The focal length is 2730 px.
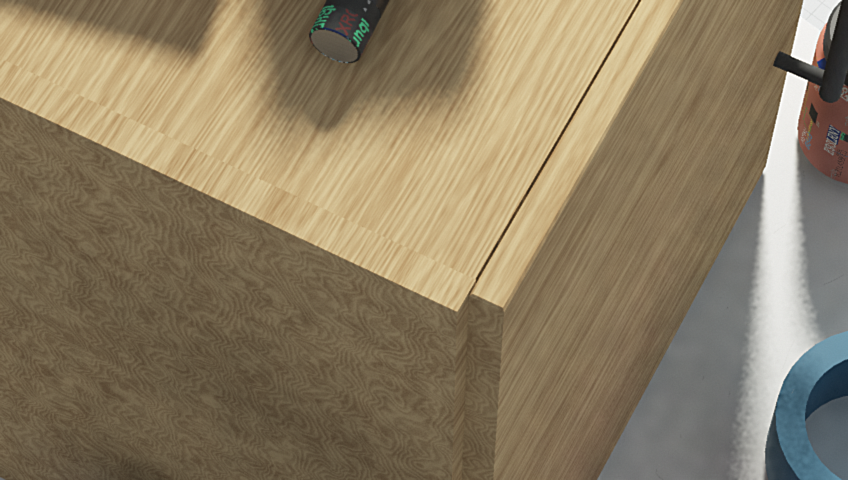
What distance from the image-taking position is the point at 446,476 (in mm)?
1101

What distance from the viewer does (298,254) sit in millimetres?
996

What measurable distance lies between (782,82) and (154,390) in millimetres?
397

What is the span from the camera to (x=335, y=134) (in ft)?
3.30

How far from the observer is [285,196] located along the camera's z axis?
0.99 m

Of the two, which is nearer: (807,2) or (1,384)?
(1,384)

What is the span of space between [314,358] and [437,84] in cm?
12.6

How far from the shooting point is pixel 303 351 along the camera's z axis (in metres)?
1.07

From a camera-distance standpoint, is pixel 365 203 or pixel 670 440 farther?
pixel 670 440

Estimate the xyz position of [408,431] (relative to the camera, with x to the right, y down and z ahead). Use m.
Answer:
(-0.006, 0.076, 1.082)

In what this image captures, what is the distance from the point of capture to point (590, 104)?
101.1 cm

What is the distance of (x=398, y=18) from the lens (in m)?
1.03

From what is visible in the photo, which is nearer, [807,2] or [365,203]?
[365,203]

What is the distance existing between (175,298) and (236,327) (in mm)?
28

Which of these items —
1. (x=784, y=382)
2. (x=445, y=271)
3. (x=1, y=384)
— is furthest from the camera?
(x=784, y=382)

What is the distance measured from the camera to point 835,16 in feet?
4.62

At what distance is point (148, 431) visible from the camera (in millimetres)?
1231

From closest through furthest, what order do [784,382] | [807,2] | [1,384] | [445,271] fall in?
[445,271] < [1,384] < [784,382] < [807,2]

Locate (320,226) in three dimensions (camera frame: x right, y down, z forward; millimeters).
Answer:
(-37, -5, 986)

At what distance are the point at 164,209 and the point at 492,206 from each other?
0.413 feet

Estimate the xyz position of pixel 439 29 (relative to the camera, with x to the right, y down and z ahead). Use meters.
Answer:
(0.006, -0.079, 1.027)

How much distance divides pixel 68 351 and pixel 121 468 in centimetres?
11.3

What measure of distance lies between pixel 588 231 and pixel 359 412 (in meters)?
0.12
